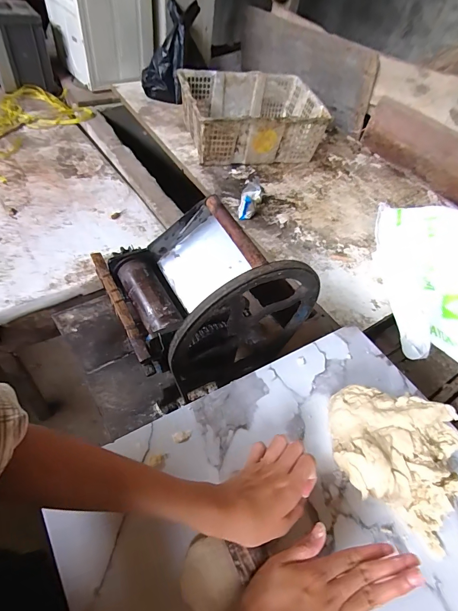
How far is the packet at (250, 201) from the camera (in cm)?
104.6
